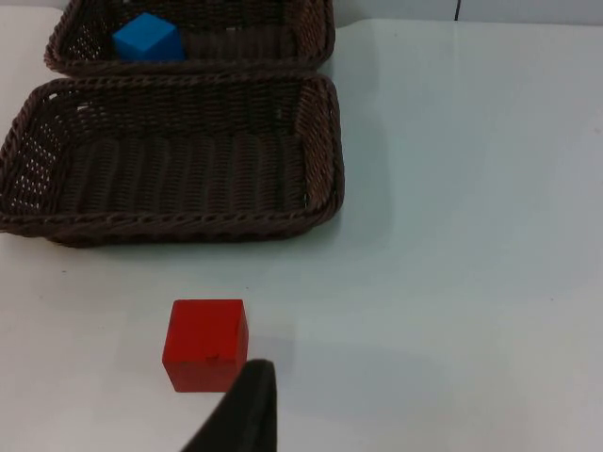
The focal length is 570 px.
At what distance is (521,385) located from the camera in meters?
0.404

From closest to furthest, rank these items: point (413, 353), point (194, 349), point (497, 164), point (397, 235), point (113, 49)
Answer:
point (194, 349) < point (413, 353) < point (397, 235) < point (497, 164) < point (113, 49)

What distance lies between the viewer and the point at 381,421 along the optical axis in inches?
15.43

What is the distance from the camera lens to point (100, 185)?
528mm

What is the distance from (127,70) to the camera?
554 mm

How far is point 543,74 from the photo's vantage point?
2.069 feet

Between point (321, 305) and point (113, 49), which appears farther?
point (113, 49)

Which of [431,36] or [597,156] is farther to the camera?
[431,36]

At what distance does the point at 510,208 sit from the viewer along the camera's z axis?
0.509m

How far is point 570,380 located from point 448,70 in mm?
377

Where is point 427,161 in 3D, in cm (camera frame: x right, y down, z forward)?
(12.2, -7.8, 55.2)

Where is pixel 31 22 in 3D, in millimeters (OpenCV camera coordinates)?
(-347, -285, 747)

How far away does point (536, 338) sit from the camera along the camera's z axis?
1.399ft

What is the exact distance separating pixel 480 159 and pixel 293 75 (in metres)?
0.195

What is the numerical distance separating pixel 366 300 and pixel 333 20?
0.312 meters

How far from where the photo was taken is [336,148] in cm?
47.5

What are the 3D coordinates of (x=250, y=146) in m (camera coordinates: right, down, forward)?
(-0.049, -0.093, 0.557)

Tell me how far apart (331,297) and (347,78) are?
0.295 m

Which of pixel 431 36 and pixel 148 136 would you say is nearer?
pixel 148 136

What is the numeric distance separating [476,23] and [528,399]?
487 millimetres

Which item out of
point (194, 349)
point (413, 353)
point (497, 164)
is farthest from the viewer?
point (497, 164)

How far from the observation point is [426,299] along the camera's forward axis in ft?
1.482

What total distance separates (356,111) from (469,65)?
15.0 centimetres
